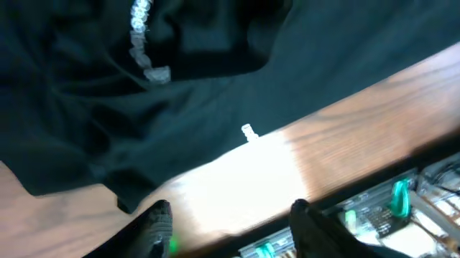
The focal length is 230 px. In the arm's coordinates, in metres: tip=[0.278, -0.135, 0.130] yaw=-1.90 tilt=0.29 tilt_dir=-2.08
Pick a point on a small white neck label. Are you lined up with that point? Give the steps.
Small white neck label: at (251, 135)
Going straight down, the gripper lands at: (189, 98)
Gap right in the picture ~ 0.064 m
Gap up in the picture ~ -0.052 m
Picture right, in the arm's axes = (cos(yaw), sin(yaw)) = (cos(-1.90), sin(-1.90)) = (-0.323, -0.946)
Picture up, in the arm's axes = (-sin(yaw), cos(yaw)) = (0.946, -0.323)
Move = gap right * picture right + gap up * picture up = 0.064 * (-0.323, -0.946) + (-0.052) * (0.946, -0.323) = (-0.070, -0.044) m
New position = tip + move = (0.278, -0.135) + (-0.070, -0.044) = (0.208, -0.179) m
Length of the move = sqrt((-0.070)**2 + (-0.044)**2) = 0.083 m
Lined up (within 0.02 m)? 0.083 >= 0.02, so no
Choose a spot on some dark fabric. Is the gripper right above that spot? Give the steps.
Dark fabric: at (269, 58)
Going straight down, the gripper lands at: (189, 98)
Gap right in the picture ~ 0.066 m
Gap up in the picture ~ 0.034 m
Picture right, in the arm's axes = (cos(yaw), sin(yaw)) = (cos(-1.90), sin(-1.90)) = (-0.323, -0.946)
Picture up, in the arm's axes = (-sin(yaw), cos(yaw)) = (0.946, -0.323)
Move = gap right * picture right + gap up * picture up = 0.066 * (-0.323, -0.946) + 0.034 * (0.946, -0.323) = (0.011, -0.073) m
New position = tip + move = (0.278, -0.135) + (0.011, -0.073) = (0.289, -0.208) m
Length of the move = sqrt(0.011**2 + (-0.073)**2) = 0.074 m
Lined up (within 0.02 m)? 0.074 >= 0.02, so no
